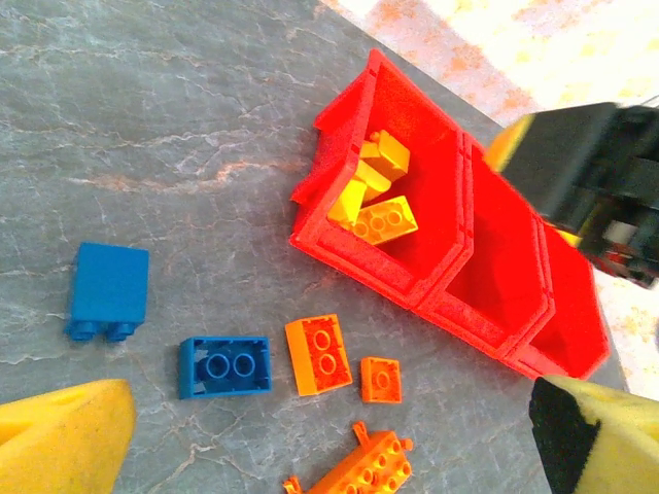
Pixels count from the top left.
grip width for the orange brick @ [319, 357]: 0.037 meters
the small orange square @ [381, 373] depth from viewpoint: 0.307 meters
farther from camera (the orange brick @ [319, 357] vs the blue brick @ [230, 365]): the orange brick
